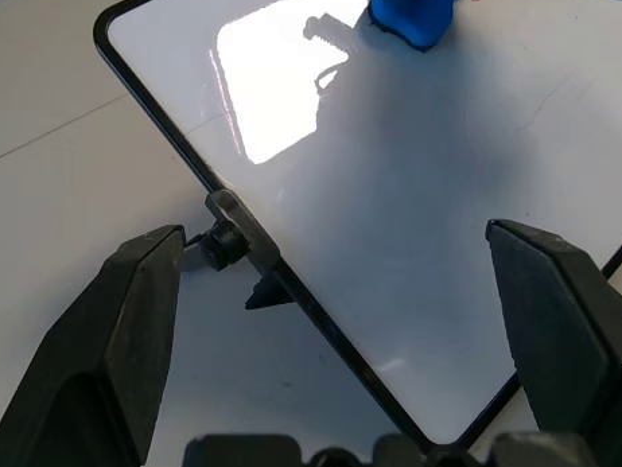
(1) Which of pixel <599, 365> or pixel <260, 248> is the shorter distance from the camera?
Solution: pixel <599, 365>
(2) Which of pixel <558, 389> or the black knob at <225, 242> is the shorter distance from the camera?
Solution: pixel <558, 389>
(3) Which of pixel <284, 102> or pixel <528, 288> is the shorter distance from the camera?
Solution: pixel <528, 288>
